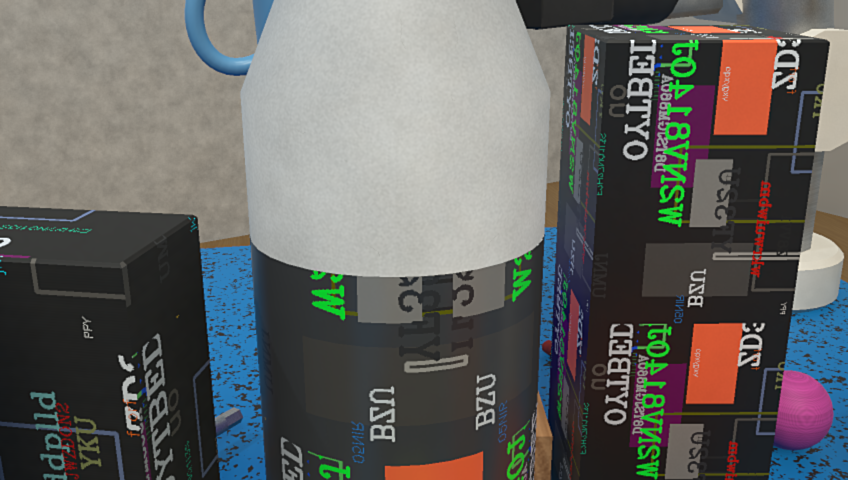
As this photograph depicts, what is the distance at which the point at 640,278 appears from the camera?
0.924ft

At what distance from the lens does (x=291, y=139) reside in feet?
0.61

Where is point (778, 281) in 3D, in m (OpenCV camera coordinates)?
(0.117, 0.014, 0.283)

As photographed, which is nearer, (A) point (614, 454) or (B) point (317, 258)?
(B) point (317, 258)

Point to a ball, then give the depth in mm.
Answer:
(802, 412), 378 mm

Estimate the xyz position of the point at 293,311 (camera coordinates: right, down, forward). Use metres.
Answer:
(-0.030, 0.017, 0.198)

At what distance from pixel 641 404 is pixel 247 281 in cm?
37.5

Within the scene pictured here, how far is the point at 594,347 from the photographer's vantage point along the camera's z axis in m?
0.29

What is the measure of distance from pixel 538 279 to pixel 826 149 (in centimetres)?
38.9

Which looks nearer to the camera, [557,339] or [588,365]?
[588,365]

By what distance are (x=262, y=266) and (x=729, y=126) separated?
0.504 feet

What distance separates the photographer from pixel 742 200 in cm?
27.4

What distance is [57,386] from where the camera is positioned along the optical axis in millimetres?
187

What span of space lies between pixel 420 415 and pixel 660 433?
0.442 feet

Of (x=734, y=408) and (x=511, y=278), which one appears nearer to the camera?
(x=511, y=278)

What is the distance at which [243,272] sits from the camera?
24.74 inches

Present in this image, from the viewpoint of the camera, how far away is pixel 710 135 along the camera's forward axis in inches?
10.52

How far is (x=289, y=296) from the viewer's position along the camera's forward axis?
19.8 cm
